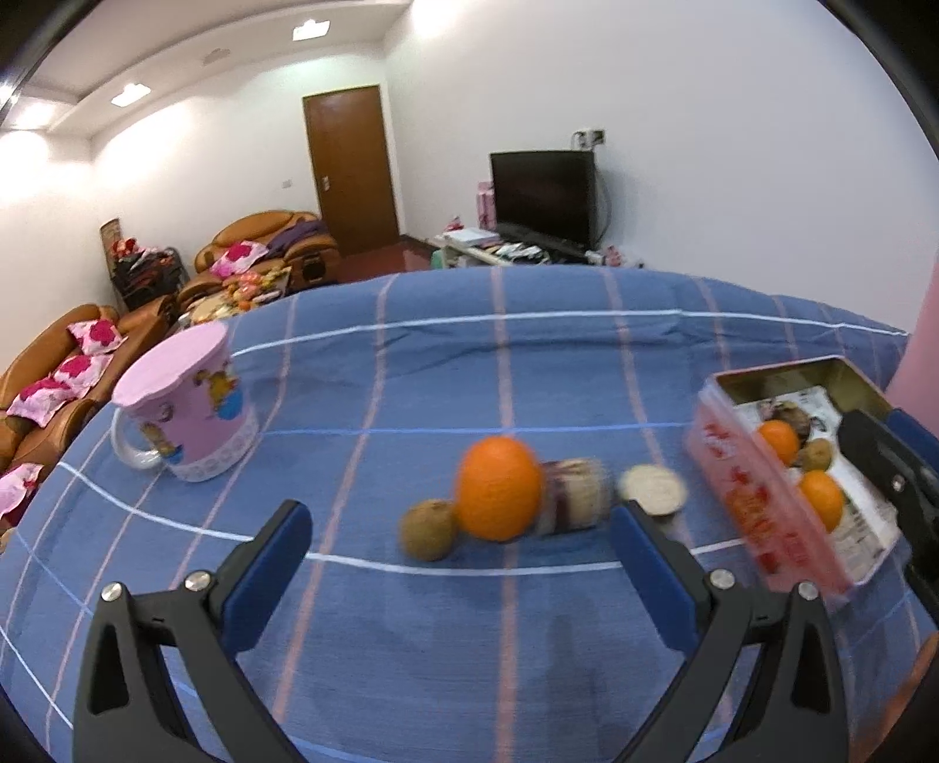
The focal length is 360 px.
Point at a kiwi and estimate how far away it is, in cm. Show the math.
Location: (428, 528)
Opposite edges: (399, 530), (458, 530)
Span in pixels = 458 − 399 = 59 px
True span ≈ 2.6 cm
Distance from the camera = focal length × true span / span in pixels = 360 × 2.6 / 59 = 15.9 cm
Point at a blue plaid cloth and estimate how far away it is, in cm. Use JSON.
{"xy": [411, 364], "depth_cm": 26.0}
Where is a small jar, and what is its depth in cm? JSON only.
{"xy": [572, 496], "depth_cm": 14.4}
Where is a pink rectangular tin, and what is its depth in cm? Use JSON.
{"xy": [757, 510], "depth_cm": 12.4}
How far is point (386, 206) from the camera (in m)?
3.805
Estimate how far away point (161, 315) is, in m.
2.189
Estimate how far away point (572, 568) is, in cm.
14.4
